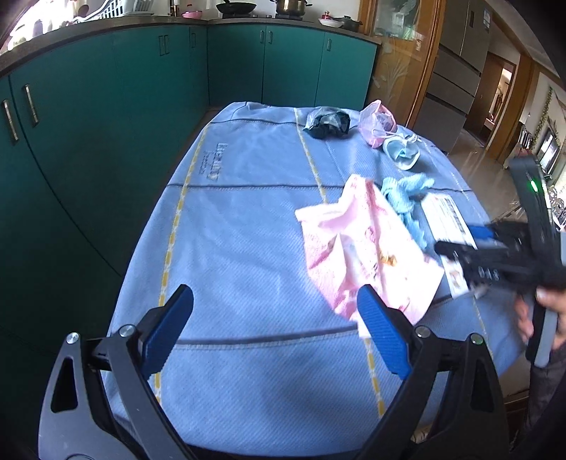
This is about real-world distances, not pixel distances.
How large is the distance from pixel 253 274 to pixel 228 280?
0.81 inches

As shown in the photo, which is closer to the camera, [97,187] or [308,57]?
[97,187]

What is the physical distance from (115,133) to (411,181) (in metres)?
0.76

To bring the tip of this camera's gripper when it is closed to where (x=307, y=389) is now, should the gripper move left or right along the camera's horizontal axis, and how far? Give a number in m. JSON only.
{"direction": "right", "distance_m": 0.023}

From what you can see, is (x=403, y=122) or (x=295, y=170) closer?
(x=295, y=170)

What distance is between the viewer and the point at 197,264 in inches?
6.79

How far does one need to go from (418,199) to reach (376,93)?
157.2cm

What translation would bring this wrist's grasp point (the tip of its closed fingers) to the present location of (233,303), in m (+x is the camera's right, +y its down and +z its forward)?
(-0.030, 0.022, 0.025)

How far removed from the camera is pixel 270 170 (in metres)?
0.26

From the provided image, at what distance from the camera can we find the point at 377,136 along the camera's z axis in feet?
0.98

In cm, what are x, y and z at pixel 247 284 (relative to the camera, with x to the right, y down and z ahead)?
(-2.1, 4.4, 16.6)

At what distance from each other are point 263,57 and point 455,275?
1672 millimetres

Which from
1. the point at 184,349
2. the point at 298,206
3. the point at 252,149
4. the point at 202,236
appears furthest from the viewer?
the point at 252,149

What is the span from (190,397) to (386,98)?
5.608 feet

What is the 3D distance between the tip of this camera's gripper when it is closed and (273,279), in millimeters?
41

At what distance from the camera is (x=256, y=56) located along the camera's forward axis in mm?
1207

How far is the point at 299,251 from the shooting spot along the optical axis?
190 mm

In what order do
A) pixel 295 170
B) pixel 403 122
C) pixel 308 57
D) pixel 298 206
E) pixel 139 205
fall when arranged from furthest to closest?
pixel 308 57 → pixel 403 122 → pixel 139 205 → pixel 295 170 → pixel 298 206

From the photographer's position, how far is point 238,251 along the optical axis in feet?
0.61

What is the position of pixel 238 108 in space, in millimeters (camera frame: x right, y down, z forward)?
(-66, -226, 365)

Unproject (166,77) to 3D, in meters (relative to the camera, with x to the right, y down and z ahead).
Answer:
(-0.488, -0.684, 0.724)

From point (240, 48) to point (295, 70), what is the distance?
0.44m

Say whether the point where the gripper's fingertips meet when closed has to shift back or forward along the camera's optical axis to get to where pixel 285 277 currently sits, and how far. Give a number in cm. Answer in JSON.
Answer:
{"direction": "forward", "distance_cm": 4.2}

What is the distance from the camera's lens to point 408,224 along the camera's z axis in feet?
0.65

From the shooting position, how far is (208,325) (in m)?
0.14

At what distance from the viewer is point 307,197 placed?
23.6 cm

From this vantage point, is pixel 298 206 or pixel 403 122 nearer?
pixel 298 206
